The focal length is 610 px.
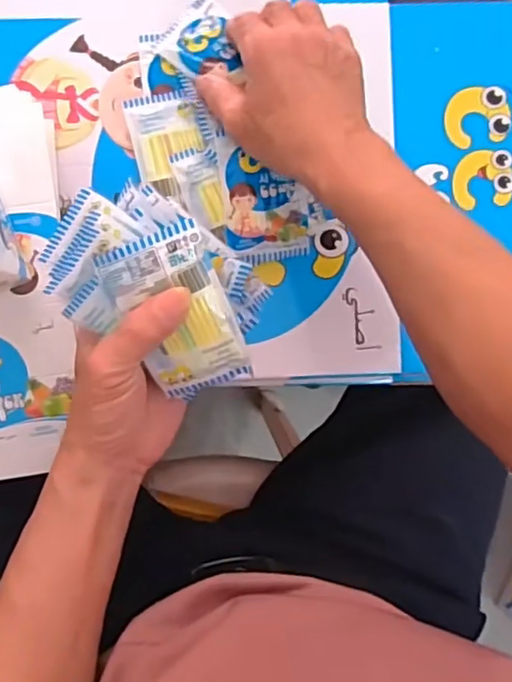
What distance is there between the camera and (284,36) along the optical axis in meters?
0.38

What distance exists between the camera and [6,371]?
0.42 meters

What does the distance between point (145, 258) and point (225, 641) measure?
0.23 m

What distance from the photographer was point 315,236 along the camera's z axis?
19.34 inches

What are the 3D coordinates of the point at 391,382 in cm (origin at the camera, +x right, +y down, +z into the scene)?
(10.5, 3.1, 52.1)

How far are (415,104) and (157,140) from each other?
20.8 cm

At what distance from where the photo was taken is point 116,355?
340 mm

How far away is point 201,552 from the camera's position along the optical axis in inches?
22.23

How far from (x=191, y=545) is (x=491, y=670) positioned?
305 millimetres

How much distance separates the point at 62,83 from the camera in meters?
0.45

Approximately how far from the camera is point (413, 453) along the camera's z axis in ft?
1.85

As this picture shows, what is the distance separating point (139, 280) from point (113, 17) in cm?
24.5

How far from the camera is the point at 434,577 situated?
528mm

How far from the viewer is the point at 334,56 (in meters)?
0.40

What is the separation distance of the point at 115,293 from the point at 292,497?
0.996ft

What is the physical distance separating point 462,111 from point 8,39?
14.22 inches

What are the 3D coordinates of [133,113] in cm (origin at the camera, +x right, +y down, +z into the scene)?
(-9.6, -17.3, 44.7)

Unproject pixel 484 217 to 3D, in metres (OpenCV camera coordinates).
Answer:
(0.178, -0.102, 0.519)

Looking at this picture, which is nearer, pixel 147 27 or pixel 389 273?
pixel 389 273
